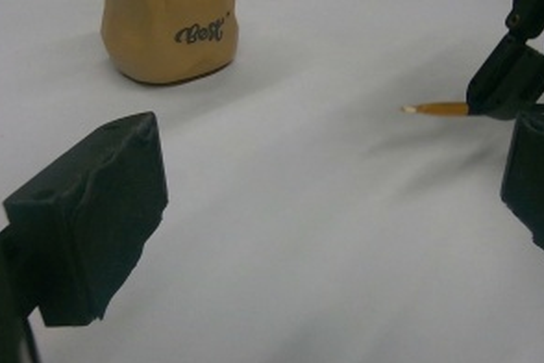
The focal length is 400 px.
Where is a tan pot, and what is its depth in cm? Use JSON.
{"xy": [169, 4], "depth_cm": 21.7}
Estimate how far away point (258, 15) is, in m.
0.355
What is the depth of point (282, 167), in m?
0.206
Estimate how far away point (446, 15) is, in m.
0.418
